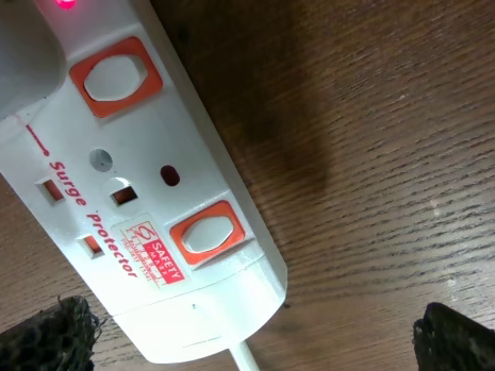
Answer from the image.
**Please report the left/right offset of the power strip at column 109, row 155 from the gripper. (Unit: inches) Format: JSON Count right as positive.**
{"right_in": -1.8}

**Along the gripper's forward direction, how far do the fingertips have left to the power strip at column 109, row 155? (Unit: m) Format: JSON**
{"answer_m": 0.027}

